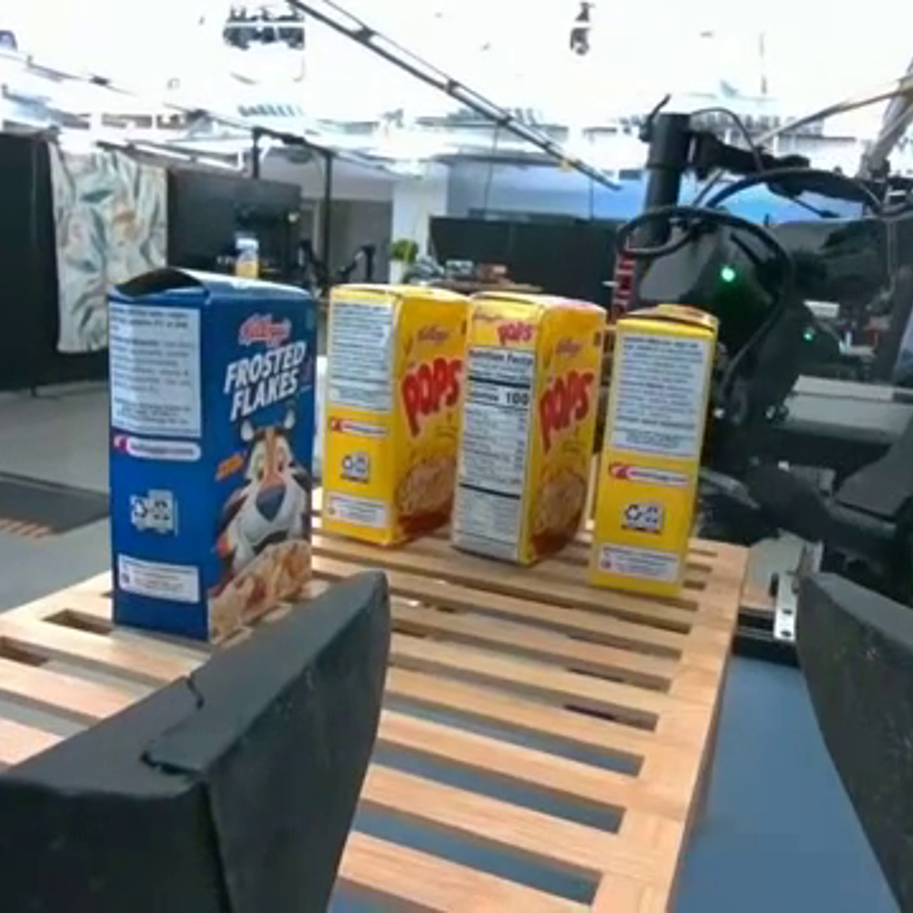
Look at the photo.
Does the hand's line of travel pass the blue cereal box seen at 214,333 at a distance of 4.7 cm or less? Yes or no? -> no
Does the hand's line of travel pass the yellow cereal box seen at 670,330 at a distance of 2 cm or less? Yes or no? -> no
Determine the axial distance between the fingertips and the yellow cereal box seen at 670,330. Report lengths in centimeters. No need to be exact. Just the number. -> 24
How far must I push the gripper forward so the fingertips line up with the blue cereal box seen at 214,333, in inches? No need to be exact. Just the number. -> 7
